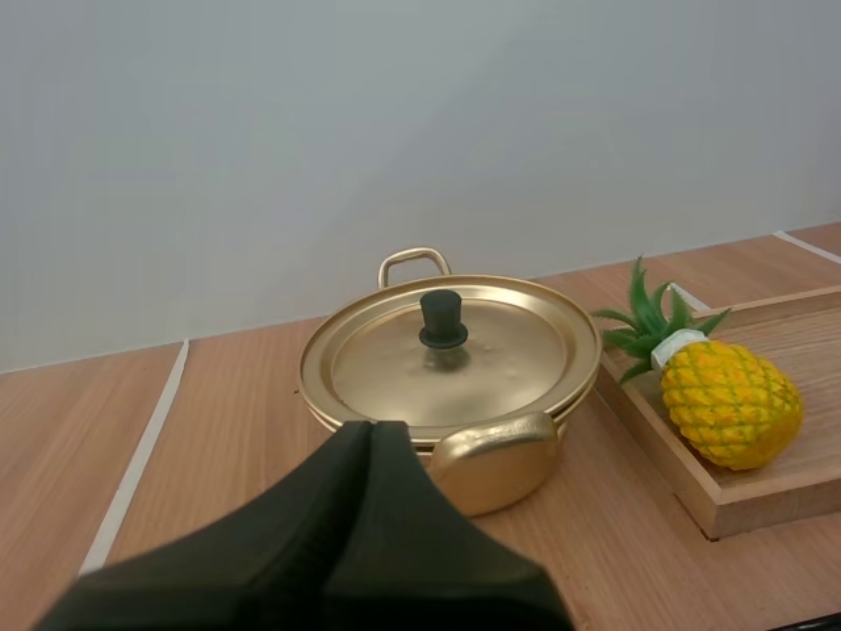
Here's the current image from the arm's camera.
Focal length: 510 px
**Question:** Looking at the picture, what's the actual width of the black knob located at 442,331?
**Answer:** 2 centimetres.

**Question:** Length of the black knob located at 442,331?
**Answer:** 3 centimetres.

**Question:** Say how far the black knob located at 442,331 is from the lid located at 486,349.
a: 6 centimetres
b: 3 centimetres
**Answer:** b

